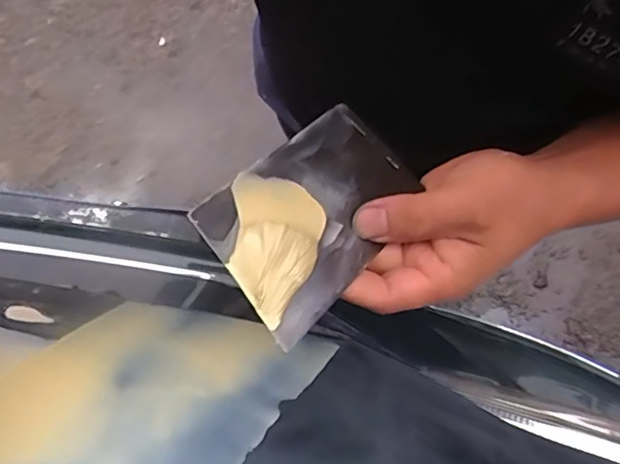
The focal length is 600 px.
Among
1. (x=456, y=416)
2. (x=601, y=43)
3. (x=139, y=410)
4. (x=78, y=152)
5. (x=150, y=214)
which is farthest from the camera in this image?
(x=78, y=152)

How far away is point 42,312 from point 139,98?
1117 millimetres

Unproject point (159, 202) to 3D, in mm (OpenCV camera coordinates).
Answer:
(-335, -65, 1334)

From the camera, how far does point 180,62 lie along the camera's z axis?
1.385 m

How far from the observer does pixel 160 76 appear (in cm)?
138.1

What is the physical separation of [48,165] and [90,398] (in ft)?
3.942

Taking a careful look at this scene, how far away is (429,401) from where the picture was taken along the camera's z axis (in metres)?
0.341

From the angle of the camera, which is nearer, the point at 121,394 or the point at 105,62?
the point at 121,394

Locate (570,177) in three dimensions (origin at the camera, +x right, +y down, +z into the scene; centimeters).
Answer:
(13.2, -2.8, 30.5)

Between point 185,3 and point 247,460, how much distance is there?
1331 mm

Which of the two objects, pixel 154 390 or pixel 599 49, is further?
pixel 154 390

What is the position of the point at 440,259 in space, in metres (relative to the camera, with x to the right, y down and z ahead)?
(0.063, 0.013, 0.293)

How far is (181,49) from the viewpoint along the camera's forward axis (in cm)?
139.3

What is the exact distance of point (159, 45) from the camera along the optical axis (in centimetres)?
140.0

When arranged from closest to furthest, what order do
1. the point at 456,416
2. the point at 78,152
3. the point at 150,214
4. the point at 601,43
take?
1. the point at 601,43
2. the point at 456,416
3. the point at 150,214
4. the point at 78,152

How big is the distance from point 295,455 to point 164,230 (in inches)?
17.84

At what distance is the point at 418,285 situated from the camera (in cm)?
28.8

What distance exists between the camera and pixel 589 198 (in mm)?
312

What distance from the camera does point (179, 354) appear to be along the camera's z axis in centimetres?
32.9

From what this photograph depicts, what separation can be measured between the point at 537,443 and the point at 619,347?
1072 mm

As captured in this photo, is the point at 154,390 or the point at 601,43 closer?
the point at 601,43

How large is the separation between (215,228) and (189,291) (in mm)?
297

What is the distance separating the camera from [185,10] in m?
1.413
